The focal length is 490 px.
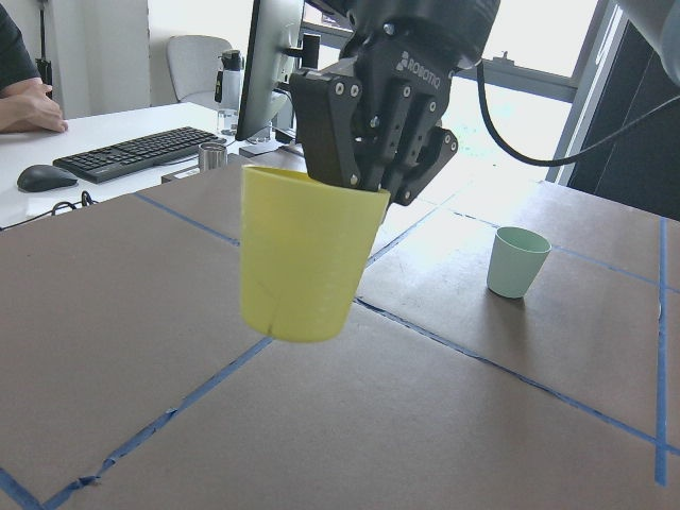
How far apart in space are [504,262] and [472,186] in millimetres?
463

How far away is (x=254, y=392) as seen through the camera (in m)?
0.47

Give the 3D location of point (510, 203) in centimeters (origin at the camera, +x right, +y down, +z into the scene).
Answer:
(35.6, -11.4, 103.5)

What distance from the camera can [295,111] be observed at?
0.26 m

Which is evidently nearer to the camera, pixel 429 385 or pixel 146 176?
pixel 429 385

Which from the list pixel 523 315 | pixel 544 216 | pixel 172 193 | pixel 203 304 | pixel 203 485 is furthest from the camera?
pixel 544 216

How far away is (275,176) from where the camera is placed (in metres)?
0.25

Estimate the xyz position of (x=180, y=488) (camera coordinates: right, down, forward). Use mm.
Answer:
(-123, 176, 378)

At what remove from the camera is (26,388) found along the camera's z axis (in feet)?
1.44

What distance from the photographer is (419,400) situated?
497 mm

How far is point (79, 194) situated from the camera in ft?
3.18

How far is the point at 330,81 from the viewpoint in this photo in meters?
0.24

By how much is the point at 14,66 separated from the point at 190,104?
56.7 cm

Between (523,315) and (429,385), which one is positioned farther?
(523,315)

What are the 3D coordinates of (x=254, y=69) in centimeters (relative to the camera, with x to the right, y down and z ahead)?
(-16.7, -36.6, 96.1)

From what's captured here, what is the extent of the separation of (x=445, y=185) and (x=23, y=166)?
2.953ft

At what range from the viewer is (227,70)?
53.09 inches

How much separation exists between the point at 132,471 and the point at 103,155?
915mm

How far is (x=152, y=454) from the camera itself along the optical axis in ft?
1.31

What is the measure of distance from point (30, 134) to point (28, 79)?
13.0 cm

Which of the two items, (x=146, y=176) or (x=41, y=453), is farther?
(x=146, y=176)

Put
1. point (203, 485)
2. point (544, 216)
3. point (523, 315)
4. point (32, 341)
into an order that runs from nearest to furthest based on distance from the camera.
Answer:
point (203, 485)
point (32, 341)
point (523, 315)
point (544, 216)

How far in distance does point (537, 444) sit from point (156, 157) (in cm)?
101.6
